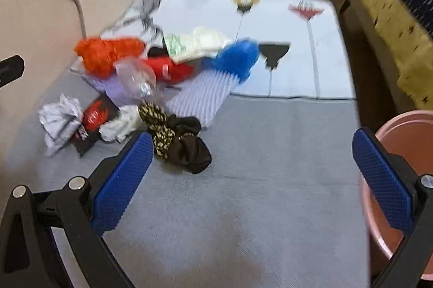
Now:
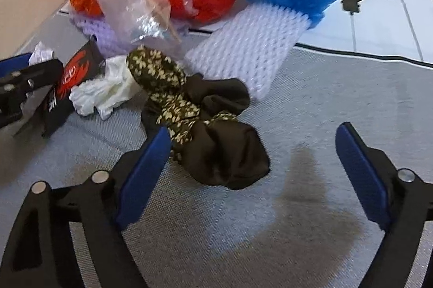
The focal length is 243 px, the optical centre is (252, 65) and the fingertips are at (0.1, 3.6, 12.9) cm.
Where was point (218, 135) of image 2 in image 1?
[184, 142]
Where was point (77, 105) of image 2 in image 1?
[104, 135]
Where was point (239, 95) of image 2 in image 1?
[195, 125]
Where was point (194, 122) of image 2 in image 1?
[172, 138]
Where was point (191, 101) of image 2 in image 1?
[170, 128]
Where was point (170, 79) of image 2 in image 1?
[159, 117]
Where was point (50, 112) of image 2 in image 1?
[84, 140]
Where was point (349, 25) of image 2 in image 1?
[268, 78]
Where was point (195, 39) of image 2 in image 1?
[170, 94]
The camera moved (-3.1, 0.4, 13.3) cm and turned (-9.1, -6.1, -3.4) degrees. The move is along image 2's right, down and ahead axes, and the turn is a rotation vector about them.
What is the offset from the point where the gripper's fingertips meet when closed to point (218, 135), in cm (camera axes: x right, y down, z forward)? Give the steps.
Match in image 1: (184, 142)
Lens distortion: too large to triangulate
Depth by eye ≈ 10.7 cm
Right of the camera ≈ -1.6 cm
Down from the camera ≈ 3.2 cm
From the fingertips = (right, down, depth) - fingertips = (-1.6, 3.2, 10.7) - (0.1, 3.6, 12.9) = (-1.7, -0.4, -2.2) cm
If I closed now, would that point be between the fingertips? yes
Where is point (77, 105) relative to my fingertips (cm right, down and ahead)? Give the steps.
Match in image 1: (104, 135)
Lens distortion: too large to triangulate
Depth by eye ≈ 13.1 cm
Right of the camera ≈ -11.8 cm
Down from the camera ≈ 2.7 cm
From the fingertips = (right, down, depth) - fingertips = (-11.8, 2.7, 13.1) - (0.1, 3.6, 12.9) = (-11.9, -0.9, 0.2) cm
If I closed now, would that point be between the fingertips? no
